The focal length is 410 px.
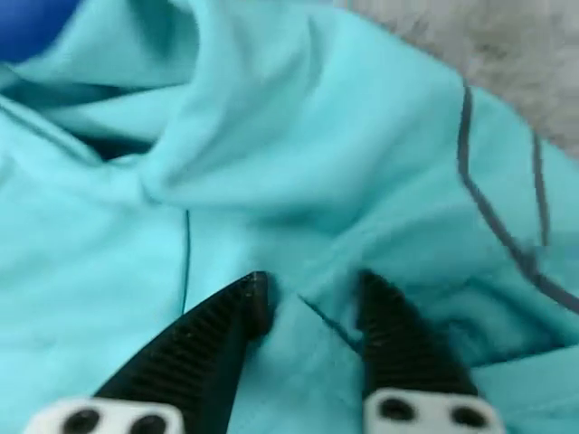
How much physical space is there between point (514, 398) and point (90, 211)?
0.433 feet

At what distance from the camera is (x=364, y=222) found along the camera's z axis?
0.395ft

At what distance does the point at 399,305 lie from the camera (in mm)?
108

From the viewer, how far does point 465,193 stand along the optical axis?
11.6 centimetres

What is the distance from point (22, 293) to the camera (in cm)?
12.9

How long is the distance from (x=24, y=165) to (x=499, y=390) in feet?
0.489

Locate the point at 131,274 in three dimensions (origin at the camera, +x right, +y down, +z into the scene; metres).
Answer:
(-0.046, 0.019, 0.128)

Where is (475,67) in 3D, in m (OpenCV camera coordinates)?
(0.059, -0.044, 0.124)

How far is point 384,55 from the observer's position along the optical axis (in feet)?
0.367

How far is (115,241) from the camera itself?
0.127 m

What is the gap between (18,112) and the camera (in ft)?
0.389

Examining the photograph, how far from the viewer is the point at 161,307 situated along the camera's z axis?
0.128 m

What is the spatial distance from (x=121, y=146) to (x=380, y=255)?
84mm

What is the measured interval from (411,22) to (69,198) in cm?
11.4

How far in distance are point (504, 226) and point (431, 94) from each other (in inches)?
1.66

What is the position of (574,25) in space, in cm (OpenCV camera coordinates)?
(8.9, -5.7, 12.3)

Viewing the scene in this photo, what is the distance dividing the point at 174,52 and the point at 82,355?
0.097m

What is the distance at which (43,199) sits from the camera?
124 mm
